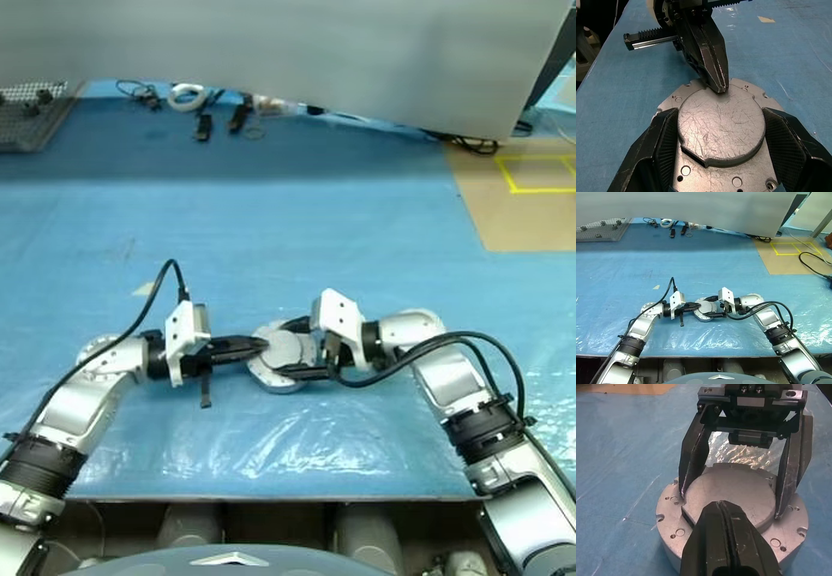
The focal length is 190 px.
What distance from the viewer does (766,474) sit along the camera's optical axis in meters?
0.143

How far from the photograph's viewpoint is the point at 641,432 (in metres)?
0.296

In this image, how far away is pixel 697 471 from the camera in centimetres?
14.0

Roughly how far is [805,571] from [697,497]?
0.090 meters

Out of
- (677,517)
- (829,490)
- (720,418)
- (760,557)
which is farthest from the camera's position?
(829,490)

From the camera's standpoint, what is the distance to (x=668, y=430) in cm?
29.9

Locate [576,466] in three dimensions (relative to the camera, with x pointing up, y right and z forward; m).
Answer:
(0.017, -0.158, 0.229)

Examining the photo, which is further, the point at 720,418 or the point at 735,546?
the point at 720,418

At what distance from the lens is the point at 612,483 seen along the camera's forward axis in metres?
0.201

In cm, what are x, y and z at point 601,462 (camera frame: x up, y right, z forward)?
(2.2, -12.8, 23.4)

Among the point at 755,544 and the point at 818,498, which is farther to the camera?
the point at 818,498

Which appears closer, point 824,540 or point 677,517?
point 677,517

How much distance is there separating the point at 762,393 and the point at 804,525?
89 millimetres

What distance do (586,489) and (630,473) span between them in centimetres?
4.8

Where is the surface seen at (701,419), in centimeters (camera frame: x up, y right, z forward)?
(4.5, -0.2, 14.5)

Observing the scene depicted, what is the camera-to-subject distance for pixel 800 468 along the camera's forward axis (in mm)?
115

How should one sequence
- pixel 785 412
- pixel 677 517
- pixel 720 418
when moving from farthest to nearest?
pixel 720 418
pixel 785 412
pixel 677 517

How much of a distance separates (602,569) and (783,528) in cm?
12.3

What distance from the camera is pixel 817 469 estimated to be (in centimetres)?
22.0

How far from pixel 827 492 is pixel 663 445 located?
20.1cm

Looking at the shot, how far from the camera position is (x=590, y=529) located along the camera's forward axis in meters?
0.154

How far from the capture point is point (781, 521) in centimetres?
10.9

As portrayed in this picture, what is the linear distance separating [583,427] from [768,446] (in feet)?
1.003
